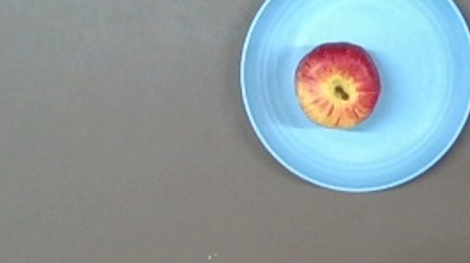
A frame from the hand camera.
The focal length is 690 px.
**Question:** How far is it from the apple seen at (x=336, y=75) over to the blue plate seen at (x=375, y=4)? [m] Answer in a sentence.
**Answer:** Going straight from the apple seen at (x=336, y=75) to the blue plate seen at (x=375, y=4) covers 0.09 m.

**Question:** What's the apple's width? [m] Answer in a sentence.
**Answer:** The real width of the apple is roughly 0.07 m.

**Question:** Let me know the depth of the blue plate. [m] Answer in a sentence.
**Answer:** Looking through the camera, the blue plate is about 0.58 m away.

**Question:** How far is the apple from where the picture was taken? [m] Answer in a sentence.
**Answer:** From the viewpoint of this photo, the apple is 0.54 m away.

